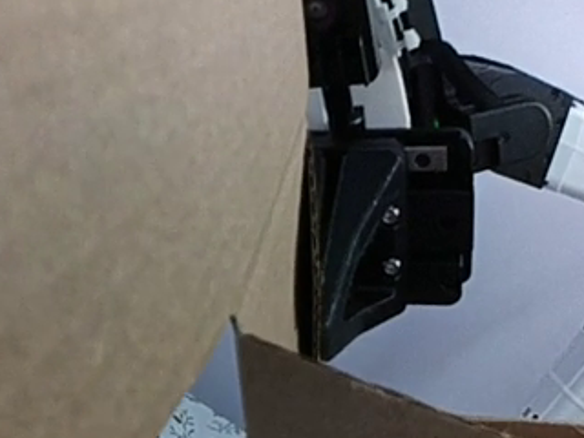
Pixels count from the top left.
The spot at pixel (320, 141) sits 0.23 m from the camera.
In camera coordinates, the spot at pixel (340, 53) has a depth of 0.21 m.
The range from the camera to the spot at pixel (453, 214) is 0.24 m.
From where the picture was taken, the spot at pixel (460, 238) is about 0.24 m away.
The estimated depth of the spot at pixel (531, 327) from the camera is 0.69 m.
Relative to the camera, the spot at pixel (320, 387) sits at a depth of 0.08 m.
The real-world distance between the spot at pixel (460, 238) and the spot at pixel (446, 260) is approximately 0.01 m.
